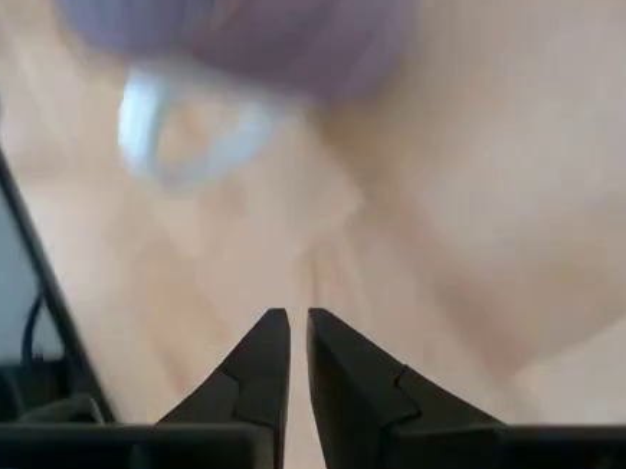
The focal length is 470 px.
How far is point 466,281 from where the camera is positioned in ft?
0.561

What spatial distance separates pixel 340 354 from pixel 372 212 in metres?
0.110

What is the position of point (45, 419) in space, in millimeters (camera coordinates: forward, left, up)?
(231, 143, -99)

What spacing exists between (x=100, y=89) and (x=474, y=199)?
21.7cm

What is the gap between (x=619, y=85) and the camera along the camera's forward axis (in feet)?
0.499

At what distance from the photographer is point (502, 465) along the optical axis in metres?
0.041

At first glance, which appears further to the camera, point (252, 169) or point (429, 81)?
point (252, 169)

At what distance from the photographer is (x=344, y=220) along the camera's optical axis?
0.631 feet

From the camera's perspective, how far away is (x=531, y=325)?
0.530ft

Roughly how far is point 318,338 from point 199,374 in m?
0.153

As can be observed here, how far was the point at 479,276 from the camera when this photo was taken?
16.9 centimetres

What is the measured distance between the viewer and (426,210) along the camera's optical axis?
177 millimetres

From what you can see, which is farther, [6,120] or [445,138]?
[6,120]

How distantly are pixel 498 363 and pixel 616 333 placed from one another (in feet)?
0.115

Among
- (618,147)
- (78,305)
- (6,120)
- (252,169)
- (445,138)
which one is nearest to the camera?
(618,147)

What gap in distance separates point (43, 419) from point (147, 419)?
54mm

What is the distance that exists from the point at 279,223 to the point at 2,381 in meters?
0.188

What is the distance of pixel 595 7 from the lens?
0.509 feet

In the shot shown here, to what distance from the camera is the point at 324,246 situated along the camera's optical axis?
0.196 metres

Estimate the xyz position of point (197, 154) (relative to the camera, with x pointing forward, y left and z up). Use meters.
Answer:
(0.228, 0.058, 0.040)

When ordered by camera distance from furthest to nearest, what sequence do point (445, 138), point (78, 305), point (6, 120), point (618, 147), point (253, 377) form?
point (6, 120)
point (78, 305)
point (445, 138)
point (618, 147)
point (253, 377)

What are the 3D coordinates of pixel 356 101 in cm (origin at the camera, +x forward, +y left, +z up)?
(19.0, -1.7, 5.3)
